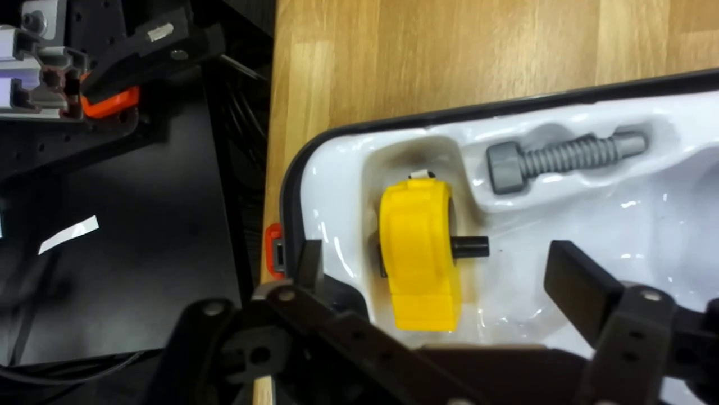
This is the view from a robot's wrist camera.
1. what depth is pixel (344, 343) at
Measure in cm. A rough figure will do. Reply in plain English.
From where the picture was taken, pixel (344, 343) is about 9cm away.
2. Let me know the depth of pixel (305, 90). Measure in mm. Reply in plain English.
The distance between the lens and pixel (305, 90) is 231mm.
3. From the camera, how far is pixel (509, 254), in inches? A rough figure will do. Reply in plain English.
Pixel (509, 254) lies at roughly 7in from the camera.
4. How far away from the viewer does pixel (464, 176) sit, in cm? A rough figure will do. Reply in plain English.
Pixel (464, 176) lies at roughly 17cm from the camera.
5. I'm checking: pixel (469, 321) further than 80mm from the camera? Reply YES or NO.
YES
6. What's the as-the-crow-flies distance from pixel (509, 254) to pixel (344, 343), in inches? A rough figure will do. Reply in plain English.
The segment joining pixel (509, 254) and pixel (344, 343) has a length of 4in.
